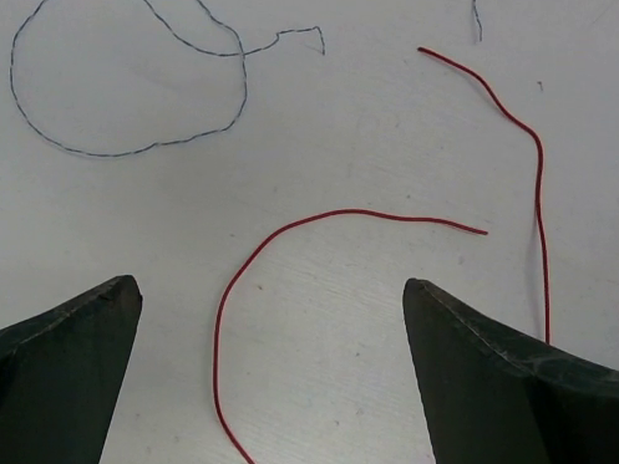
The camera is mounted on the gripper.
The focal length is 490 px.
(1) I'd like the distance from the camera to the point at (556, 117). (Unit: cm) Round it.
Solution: about 45 cm
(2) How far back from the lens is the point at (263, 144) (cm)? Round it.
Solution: about 41 cm
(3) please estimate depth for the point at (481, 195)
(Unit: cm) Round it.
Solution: about 43 cm
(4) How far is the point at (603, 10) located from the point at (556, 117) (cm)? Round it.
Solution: about 12 cm
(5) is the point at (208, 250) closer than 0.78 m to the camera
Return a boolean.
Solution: true
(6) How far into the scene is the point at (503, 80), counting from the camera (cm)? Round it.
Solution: about 45 cm
